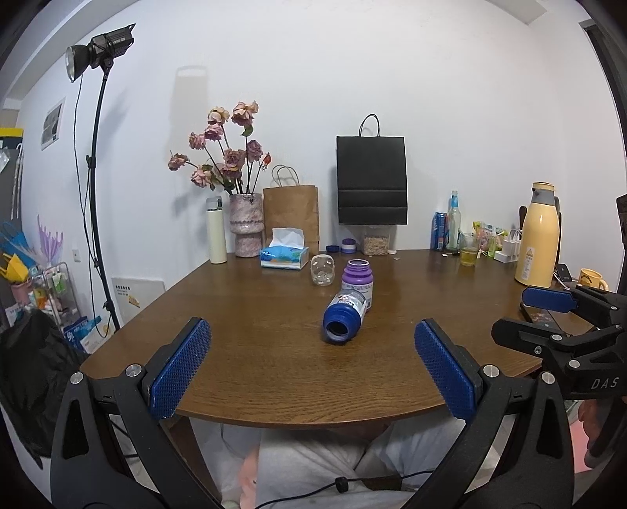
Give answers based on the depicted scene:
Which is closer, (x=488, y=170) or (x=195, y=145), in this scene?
(x=195, y=145)

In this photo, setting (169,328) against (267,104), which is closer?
(169,328)

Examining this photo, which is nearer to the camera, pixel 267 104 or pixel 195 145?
pixel 195 145

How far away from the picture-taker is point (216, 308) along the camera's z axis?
480 millimetres

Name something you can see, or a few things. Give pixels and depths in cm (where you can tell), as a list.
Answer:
- small clear glass cup (321, 269)
- blue jar (344, 315): 35.4 cm
- brown table (250, 352): 34.2 cm
- yellow flask (538, 235)
- tissue box (283, 254): 73.7 cm
- upright purple jar (357, 279): 44.6 cm

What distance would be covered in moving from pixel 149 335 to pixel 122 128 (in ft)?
3.800

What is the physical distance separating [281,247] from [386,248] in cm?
40.0

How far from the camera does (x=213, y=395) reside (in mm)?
243

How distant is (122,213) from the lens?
951 mm

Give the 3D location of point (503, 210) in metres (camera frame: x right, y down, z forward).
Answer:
(0.977, -0.199, 0.932)

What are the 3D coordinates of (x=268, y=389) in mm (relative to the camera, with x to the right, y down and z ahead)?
(-55, 178, 265)

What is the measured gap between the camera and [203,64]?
0.796m

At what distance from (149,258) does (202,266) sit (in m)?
0.481

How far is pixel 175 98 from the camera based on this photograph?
834 mm

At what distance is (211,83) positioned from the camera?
82.4 cm

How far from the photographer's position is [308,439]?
1.107 feet

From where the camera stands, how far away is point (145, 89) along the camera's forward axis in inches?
31.79

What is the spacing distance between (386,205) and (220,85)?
875 mm
